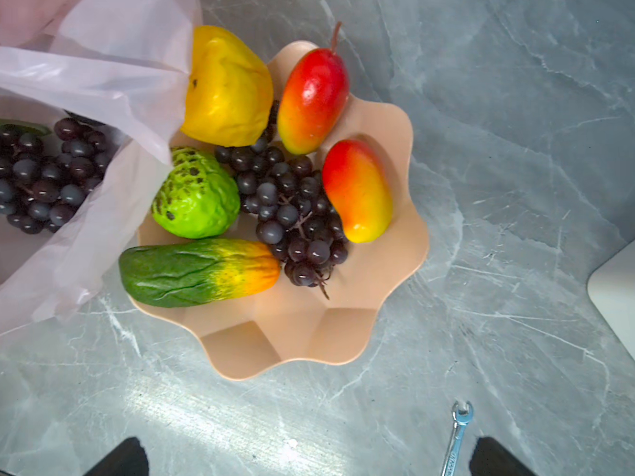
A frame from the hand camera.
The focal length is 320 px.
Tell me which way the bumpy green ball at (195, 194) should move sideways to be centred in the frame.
right
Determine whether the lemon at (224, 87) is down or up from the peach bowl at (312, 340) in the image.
up
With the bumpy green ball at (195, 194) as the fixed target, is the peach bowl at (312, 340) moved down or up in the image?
up
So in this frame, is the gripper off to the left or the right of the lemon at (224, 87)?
right
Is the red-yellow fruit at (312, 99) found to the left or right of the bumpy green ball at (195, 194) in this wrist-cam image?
right
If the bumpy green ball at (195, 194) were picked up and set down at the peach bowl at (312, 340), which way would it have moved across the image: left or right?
right
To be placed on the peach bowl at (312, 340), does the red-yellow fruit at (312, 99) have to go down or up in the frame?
down
